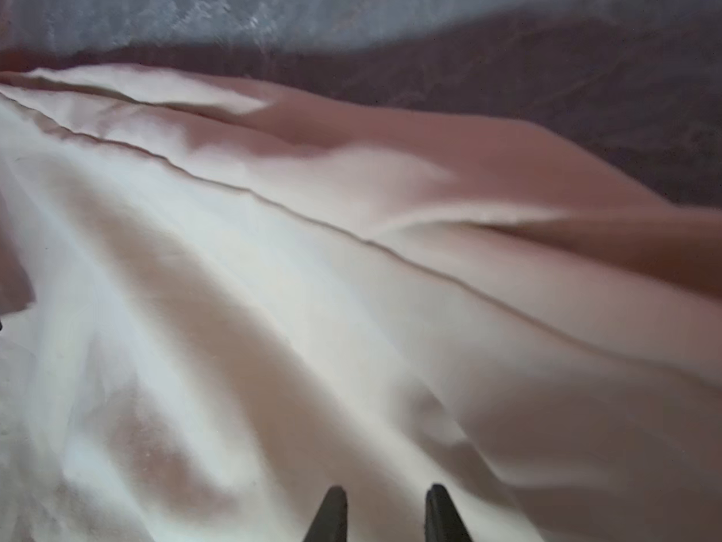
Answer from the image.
What's the 3D distance the spot at 210,533 to the spot at 97,359? Tell me briefly.
=> It's about 108 mm.
Which is at a greater distance from the camera, the spot at 567,132 or the spot at 97,359? Tell me briefly.
=> It's the spot at 97,359.
Estimate the camera's range to the spot at 102,383. Tell me briefly.
=> Looks like 190 mm.
